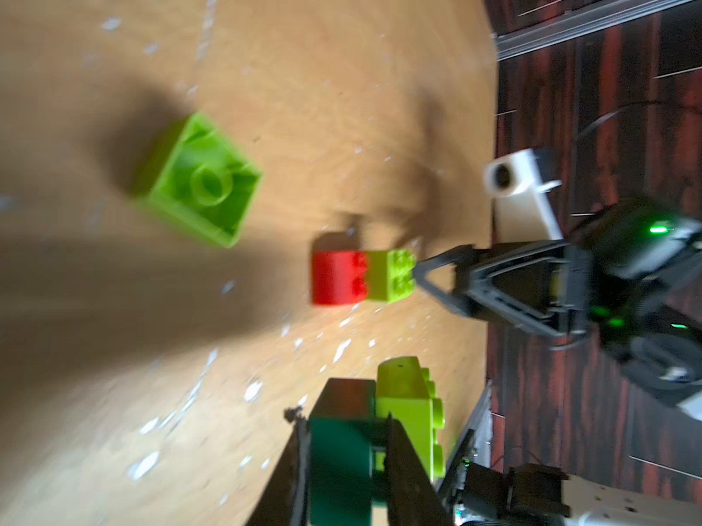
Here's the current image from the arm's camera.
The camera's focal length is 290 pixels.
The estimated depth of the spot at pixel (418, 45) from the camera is 30.6 cm.
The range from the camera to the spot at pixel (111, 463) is 10.1 cm.
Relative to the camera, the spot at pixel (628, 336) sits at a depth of 25.4 cm.
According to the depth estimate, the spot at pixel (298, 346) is 17.7 cm from the camera.
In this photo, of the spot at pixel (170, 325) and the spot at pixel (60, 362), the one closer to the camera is the spot at pixel (60, 362).
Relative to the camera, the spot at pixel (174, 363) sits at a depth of 11.8 cm.
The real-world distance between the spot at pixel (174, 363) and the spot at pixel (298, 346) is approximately 7.2 cm.
